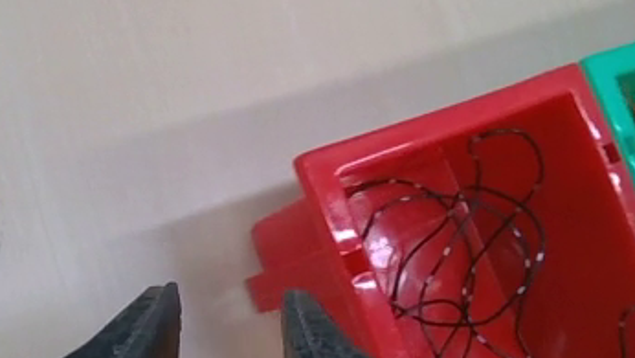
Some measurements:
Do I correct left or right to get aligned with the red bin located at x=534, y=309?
From what I can see, right.

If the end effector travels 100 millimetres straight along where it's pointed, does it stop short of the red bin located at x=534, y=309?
No.

